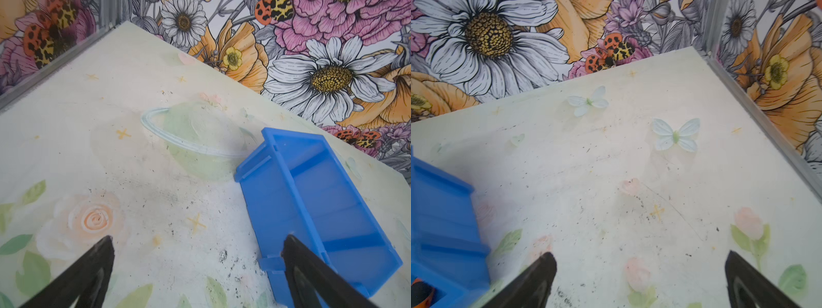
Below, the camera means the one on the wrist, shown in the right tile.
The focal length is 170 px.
Relative to the gripper, the bin at <437, 213> is on the left.
Measured along the approach axis, the fingertips are short of the bin at <437, 213> by 0.13 m.
